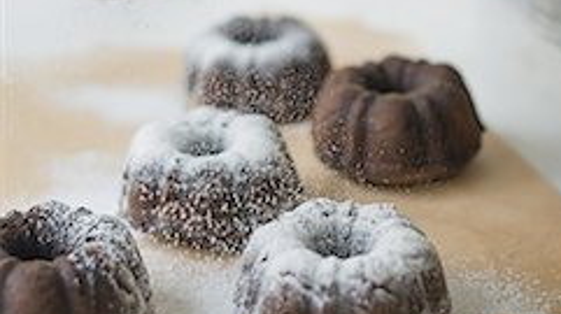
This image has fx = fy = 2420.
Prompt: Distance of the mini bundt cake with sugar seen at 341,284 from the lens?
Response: around 101.1cm

